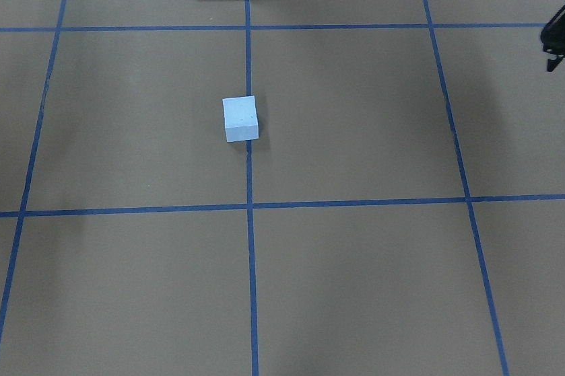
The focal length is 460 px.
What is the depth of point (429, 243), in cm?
81.8
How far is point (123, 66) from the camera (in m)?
0.940
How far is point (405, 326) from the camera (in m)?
0.760
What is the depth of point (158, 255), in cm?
78.9
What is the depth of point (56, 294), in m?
0.754
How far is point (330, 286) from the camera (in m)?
0.781
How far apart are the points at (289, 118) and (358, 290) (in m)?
0.345
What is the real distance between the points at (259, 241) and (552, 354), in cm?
51.1
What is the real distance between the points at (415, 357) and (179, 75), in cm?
66.8
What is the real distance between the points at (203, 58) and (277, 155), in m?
0.265
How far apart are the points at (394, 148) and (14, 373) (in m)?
0.732
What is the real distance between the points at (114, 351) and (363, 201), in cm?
48.2
